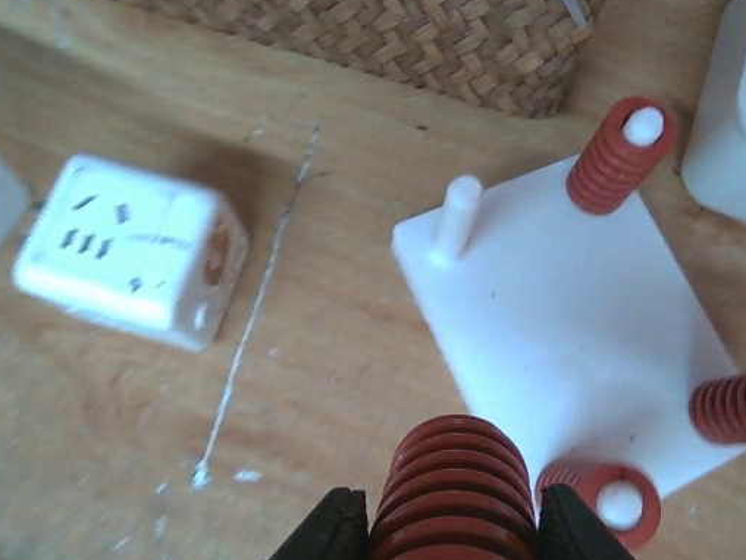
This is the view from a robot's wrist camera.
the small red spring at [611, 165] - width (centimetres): 2.7
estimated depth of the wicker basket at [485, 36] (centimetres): 24.0
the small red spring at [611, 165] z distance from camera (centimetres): 23.8
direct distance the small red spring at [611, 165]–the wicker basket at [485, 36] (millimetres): 76
